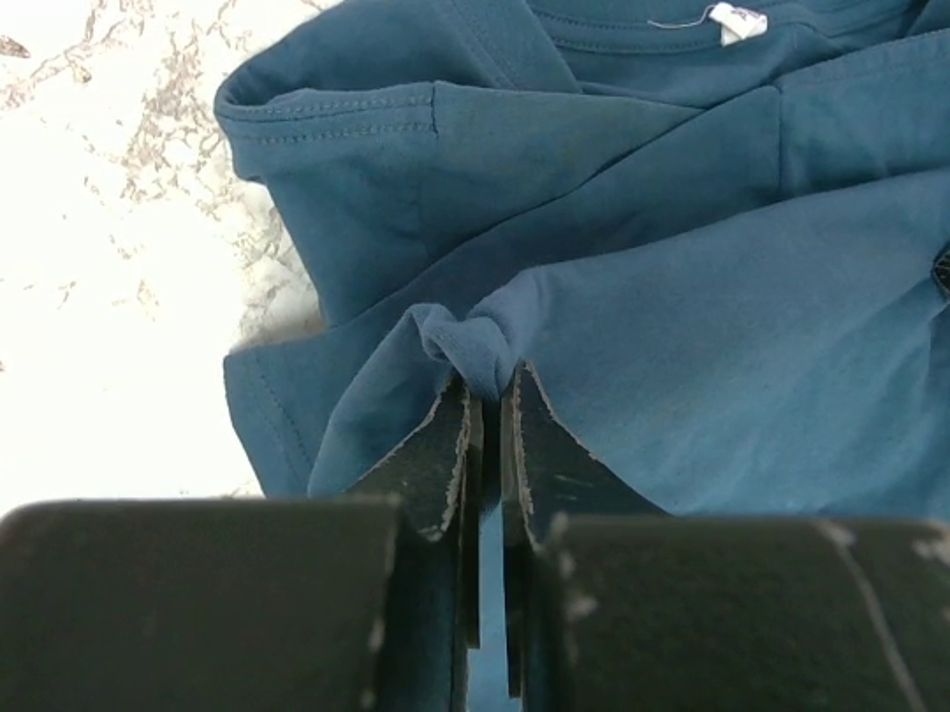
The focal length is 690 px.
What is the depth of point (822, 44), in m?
0.234
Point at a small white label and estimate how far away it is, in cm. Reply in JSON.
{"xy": [741, 25], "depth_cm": 22.8}
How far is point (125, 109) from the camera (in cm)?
19.9
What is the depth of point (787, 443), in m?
0.234
